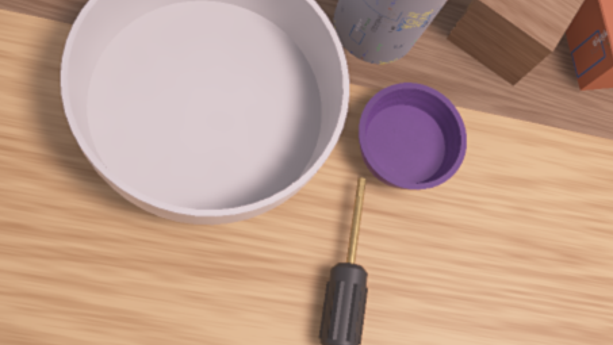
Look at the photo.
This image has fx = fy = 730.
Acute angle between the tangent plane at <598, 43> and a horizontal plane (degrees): 90°
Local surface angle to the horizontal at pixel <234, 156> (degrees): 0°
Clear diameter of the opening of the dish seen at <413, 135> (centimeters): 5 cm
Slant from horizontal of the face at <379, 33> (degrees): 89°
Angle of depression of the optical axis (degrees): 72°
